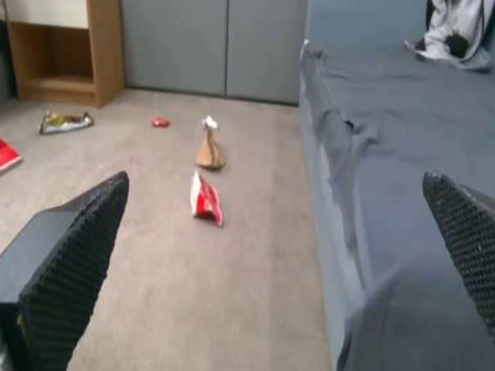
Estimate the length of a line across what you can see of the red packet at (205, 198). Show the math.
Real span ≈ 7.5 cm
Edge pixels: (190, 201), (217, 197)
Span in the image = √((217 - 190)² + (201 - 197)²) = 27 px
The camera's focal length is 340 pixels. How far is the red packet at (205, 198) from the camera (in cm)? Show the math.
Depth = focal length · real span / span in the image = 340 · 7.5 / 27 = 94.4 cm
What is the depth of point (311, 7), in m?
1.48
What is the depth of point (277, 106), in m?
1.76
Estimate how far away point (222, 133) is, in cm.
139.8
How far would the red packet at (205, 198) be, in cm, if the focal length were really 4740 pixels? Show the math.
Depth = focal length · real span / span in the image = 4740 · 7.5 / 27 = 1316.7 cm
